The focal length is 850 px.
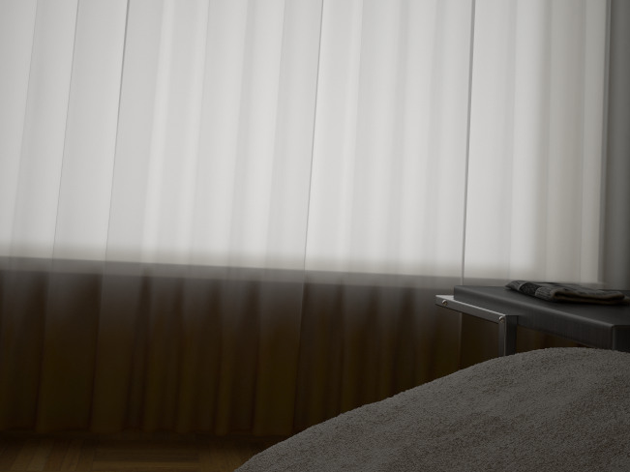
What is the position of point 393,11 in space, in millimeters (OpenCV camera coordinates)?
(228, -650, 2424)

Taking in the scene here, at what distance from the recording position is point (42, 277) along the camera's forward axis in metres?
2.30

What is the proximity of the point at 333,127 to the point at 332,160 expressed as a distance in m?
0.09

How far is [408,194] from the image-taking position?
2.47 meters

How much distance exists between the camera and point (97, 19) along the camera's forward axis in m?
2.26

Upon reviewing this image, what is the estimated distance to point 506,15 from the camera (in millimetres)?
2470

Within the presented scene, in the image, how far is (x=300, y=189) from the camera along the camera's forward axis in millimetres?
2377

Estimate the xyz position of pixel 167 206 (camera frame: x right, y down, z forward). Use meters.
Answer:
(-0.40, -0.08, 2.32)

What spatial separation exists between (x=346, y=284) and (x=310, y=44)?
2.24 ft

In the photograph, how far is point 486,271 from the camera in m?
2.53

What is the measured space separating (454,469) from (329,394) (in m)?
1.61

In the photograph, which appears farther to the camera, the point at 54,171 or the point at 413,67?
the point at 413,67

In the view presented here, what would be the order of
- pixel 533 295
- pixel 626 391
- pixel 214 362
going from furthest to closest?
pixel 214 362 → pixel 533 295 → pixel 626 391

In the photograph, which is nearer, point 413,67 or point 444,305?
point 444,305

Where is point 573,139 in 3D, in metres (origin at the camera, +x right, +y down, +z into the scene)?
(0.76, -0.28, 2.52)

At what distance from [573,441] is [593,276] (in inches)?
72.6

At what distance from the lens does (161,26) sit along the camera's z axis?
2294 mm

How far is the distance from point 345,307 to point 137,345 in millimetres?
579

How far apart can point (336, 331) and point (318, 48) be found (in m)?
0.80

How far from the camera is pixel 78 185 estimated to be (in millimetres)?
2275

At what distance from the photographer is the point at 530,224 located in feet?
8.29

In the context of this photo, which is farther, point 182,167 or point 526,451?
point 182,167

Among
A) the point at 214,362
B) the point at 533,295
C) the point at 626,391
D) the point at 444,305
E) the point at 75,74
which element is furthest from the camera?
the point at 214,362
